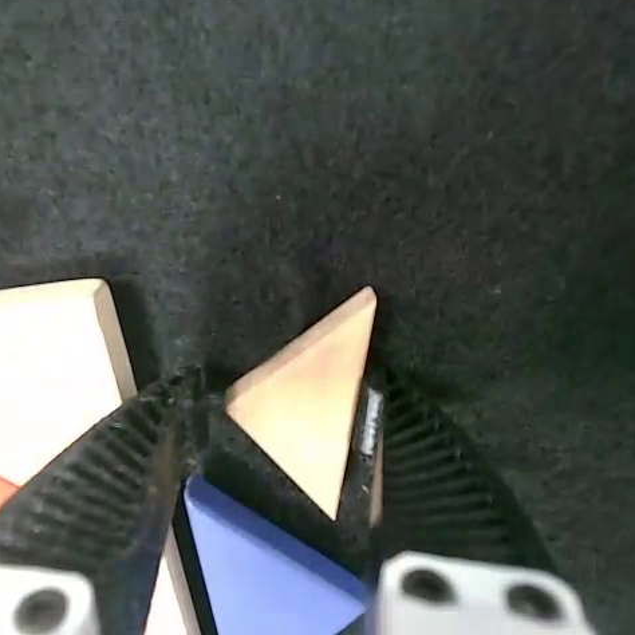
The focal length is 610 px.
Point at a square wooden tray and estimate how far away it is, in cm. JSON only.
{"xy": [2, 353], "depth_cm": 11.7}
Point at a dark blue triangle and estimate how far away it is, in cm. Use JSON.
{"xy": [255, 563], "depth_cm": 13.0}
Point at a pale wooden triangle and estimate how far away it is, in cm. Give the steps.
Location: (311, 387)
Endpoints: (237, 380), (356, 403)
Size in pixels = sqrt((356 - 237)**2 + (403 - 380)**2) = 121 px
True size ~ 2.3 cm
Distance from the camera = focal length * true size / size in pixels = 610 * 2.3 / 121 = 11.6 cm
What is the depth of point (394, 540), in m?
0.083
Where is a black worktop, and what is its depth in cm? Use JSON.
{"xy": [363, 154], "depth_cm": 10.0}
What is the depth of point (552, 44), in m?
0.091
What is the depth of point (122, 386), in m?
0.116
